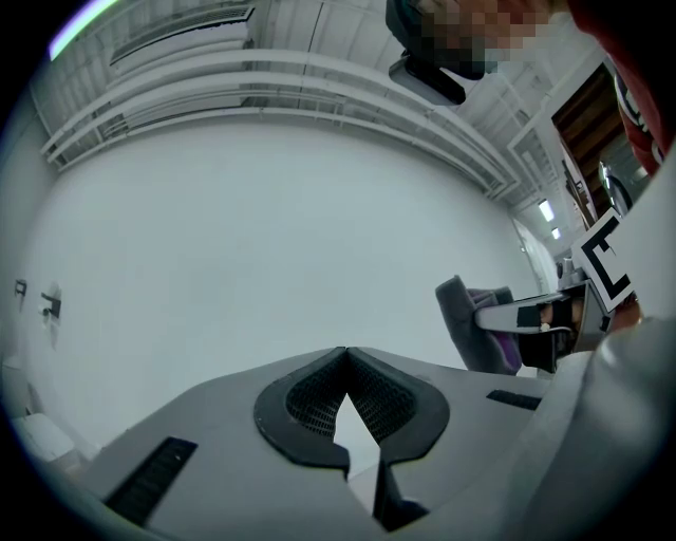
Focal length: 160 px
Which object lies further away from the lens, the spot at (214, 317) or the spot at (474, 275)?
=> Farther: the spot at (474, 275)
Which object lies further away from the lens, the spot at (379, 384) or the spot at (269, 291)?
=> Farther: the spot at (269, 291)
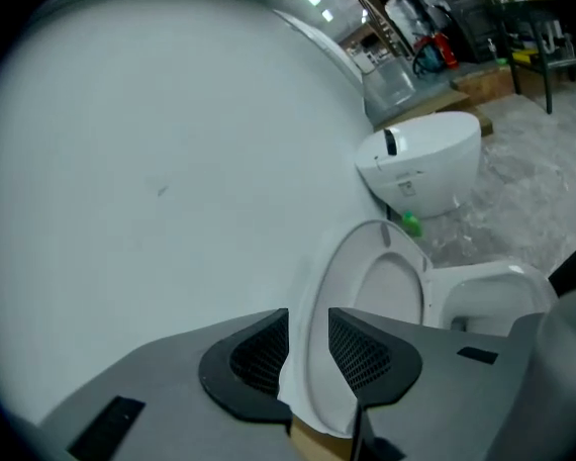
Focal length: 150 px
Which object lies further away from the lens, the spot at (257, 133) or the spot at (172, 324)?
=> Farther: the spot at (257, 133)
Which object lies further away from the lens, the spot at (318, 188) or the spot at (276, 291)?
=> Farther: the spot at (318, 188)
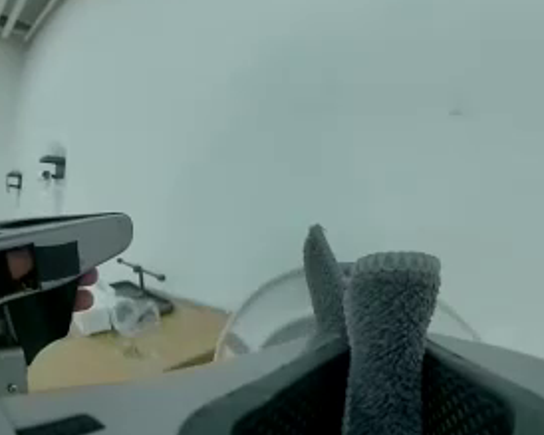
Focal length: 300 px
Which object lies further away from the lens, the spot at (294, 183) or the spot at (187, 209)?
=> Farther: the spot at (187, 209)
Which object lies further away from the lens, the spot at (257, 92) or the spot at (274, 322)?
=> Farther: the spot at (257, 92)
